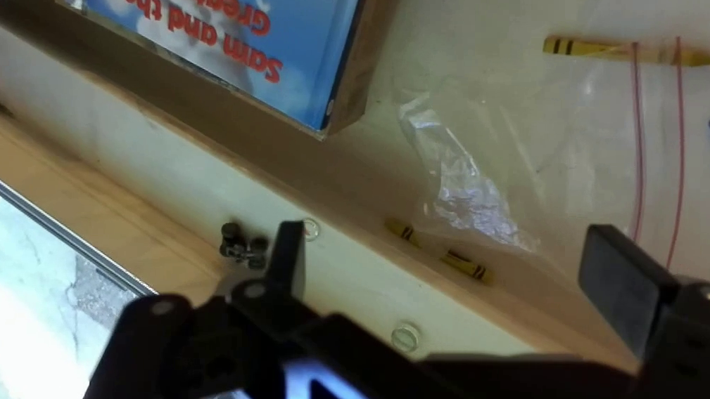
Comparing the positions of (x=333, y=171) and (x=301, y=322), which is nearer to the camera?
(x=301, y=322)

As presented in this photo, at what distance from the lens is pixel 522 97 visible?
12.57 inches

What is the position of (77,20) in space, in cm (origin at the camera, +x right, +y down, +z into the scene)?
(-22.3, -14.3, 40.5)

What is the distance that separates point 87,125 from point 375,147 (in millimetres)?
234

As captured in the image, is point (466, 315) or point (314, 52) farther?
point (466, 315)

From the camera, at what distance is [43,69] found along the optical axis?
1.325 feet

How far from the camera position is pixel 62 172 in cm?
42.3

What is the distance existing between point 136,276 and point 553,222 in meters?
0.293

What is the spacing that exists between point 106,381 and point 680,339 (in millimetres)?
100

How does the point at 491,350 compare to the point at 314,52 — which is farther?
the point at 491,350

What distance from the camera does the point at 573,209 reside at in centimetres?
33.6

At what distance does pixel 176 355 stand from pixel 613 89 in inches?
11.15

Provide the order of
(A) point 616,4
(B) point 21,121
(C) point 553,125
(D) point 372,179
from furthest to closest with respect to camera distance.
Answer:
(B) point 21,121, (D) point 372,179, (C) point 553,125, (A) point 616,4

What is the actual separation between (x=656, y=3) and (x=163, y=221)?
1.185 feet

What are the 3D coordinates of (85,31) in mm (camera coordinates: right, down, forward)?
(-215, -135, 405)

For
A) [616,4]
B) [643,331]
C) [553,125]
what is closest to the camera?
[643,331]

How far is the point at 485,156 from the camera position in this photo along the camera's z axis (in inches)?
13.68

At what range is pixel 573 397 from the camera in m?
0.088

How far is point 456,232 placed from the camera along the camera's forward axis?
38.5 cm

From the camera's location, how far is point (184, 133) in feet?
1.208

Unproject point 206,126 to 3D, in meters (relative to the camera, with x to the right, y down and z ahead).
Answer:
(-0.117, -0.058, 0.402)

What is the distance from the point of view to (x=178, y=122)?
378mm

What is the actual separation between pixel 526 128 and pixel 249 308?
263 mm
